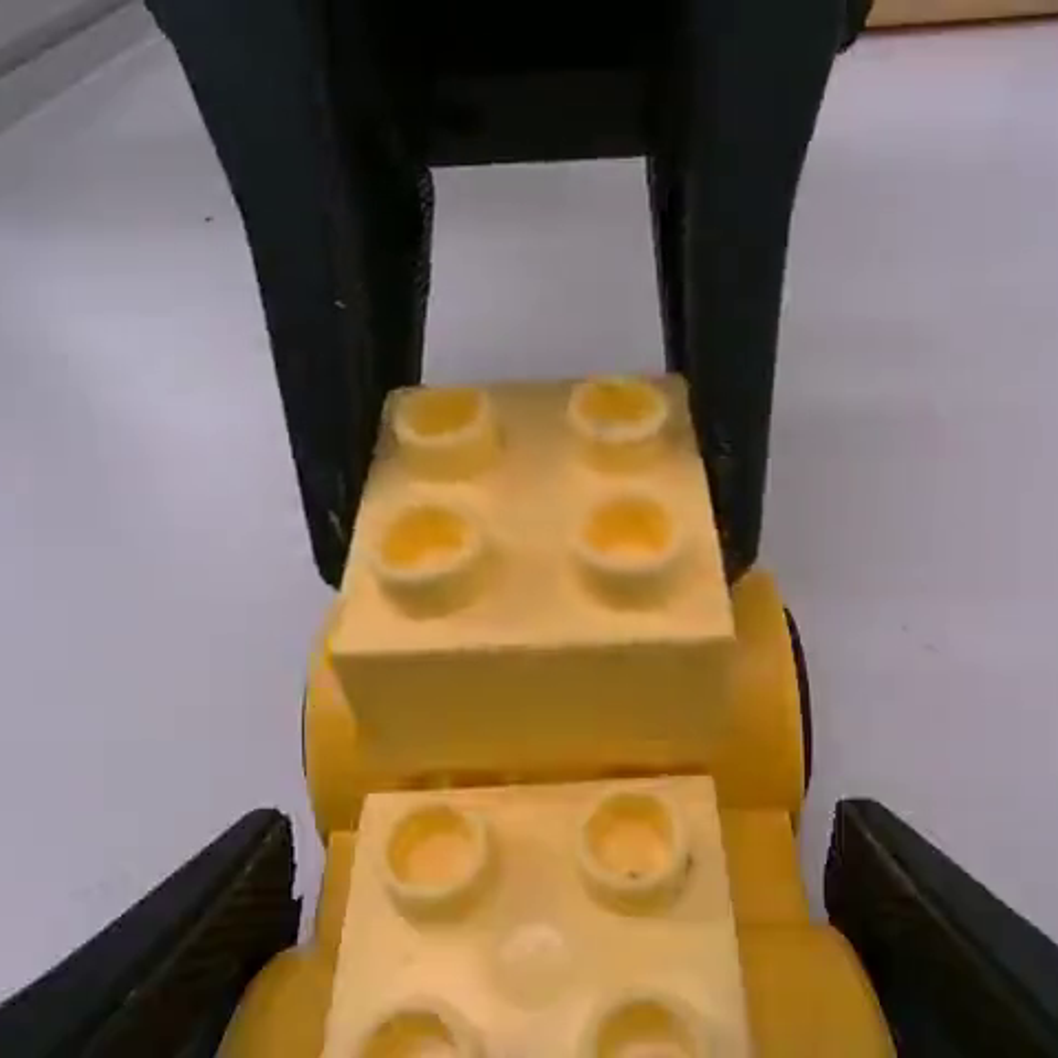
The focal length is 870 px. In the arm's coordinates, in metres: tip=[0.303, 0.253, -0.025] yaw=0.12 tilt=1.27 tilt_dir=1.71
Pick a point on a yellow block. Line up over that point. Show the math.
Yellow block: at (530, 920)
Going straight down, the gripper lands at: (571, 856)
Error right in the image ≈ -0.002 m
Error up in the image ≈ -0.015 m
Image right, in the arm's axes = (cos(yaw), sin(yaw)) = (cos(0.12), sin(0.12)) = (0.993, 0.120)
Image up, in the arm's axes = (-sin(yaw), cos(yaw)) = (-0.120, 0.993)
Move = error right * image right + error up * image up = -0.002 * (0.993, 0.120) + (-0.015) * (-0.120, 0.993) = (0.000, -0.015) m
Target = tip + move = (0.303, 0.253) + (0.000, -0.015) = (0.303, 0.238) m
Length of the move = sqrt(0.000^2 + (-0.015)^2) = 0.015 m
Lined up already (within 0.02 m)? 0.015 < 0.02, so yes
